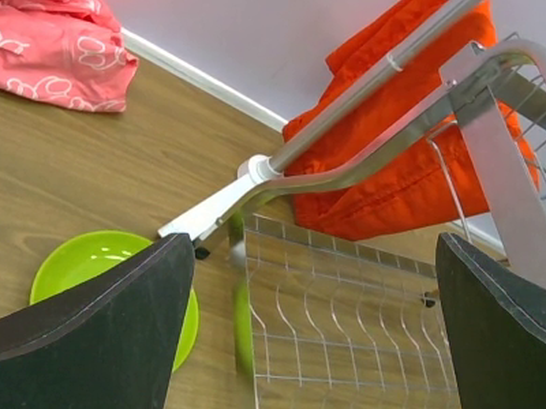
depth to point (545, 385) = 7 cm
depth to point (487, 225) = 100 cm
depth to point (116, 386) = 11 cm
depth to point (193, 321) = 54 cm
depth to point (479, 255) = 12 cm
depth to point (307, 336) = 63 cm
